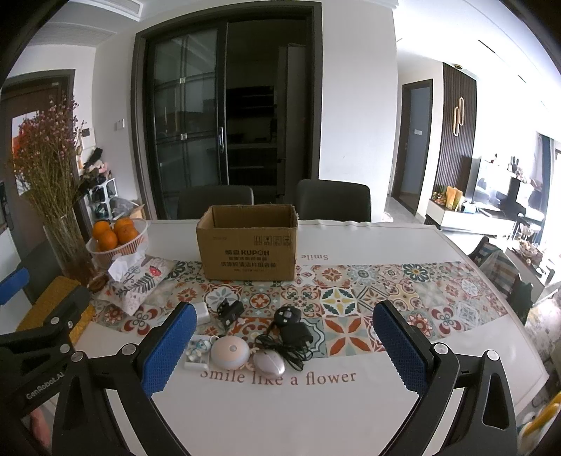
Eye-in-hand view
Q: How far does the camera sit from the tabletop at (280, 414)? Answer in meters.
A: Depth: 0.262 meters.
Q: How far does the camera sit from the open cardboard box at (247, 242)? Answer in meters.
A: Depth: 0.481 meters.
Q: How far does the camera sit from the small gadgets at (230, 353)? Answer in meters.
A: Depth: 0.331 meters.
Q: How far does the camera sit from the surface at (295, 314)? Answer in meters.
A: Depth: 0.424 meters.
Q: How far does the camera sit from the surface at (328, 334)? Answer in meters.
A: Depth: 0.406 meters.
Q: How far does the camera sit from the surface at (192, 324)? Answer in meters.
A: Depth: 0.102 meters.
